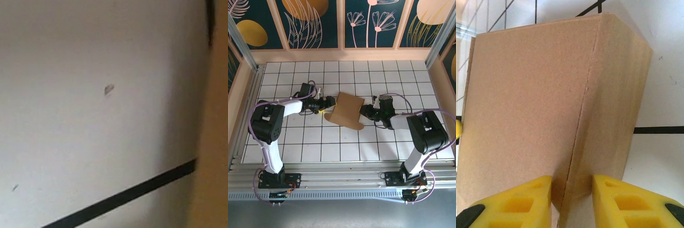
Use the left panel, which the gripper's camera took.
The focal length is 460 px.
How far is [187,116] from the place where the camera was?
0.466 ft

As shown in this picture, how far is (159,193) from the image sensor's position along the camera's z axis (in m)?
0.140

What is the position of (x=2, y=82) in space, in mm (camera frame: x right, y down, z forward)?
(-24, -7, 107)

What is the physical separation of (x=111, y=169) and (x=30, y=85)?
0.110 feet

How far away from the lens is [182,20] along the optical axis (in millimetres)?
135

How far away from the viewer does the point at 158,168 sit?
0.138 m

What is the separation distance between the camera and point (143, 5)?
0.413ft

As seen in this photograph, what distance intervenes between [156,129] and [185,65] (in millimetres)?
22

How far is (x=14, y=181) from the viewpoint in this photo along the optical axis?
0.113m

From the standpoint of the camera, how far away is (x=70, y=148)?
120 mm

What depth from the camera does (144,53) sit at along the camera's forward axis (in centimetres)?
12.9

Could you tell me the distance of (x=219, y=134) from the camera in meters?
0.111

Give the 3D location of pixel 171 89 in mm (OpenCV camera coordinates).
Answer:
(17, -7, 136)

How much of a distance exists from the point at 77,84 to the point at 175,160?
43mm

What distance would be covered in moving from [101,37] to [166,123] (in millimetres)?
35

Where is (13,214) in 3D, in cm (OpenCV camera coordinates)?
(-2.3, 2.3, 11.4)
